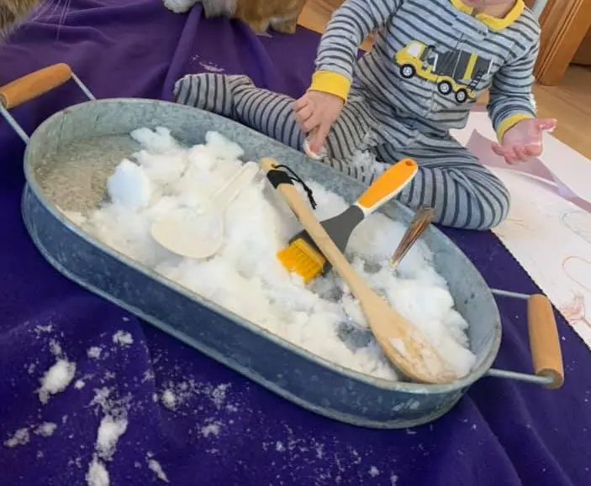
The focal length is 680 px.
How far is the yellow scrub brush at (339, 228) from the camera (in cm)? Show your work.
Edge pixels: (291, 273), (406, 158)
Physical size across the view ≈ 14.6 cm
Apparent size = √((406 - 291)² + (273 - 158)²) = 163 px
Distance from the camera = focal length · physical size / apparent size = 680 · 14.6 / 163 = 60.9 cm
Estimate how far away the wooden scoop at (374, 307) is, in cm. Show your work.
Edge pixels: (259, 163), (444, 383)
Physical size across the view ≈ 22.4 cm
Apparent size = √((444 - 259)² + (383 - 163)²) = 287 px
Distance from the camera = focal length · physical size / apparent size = 680 · 22.4 / 287 = 53.1 cm
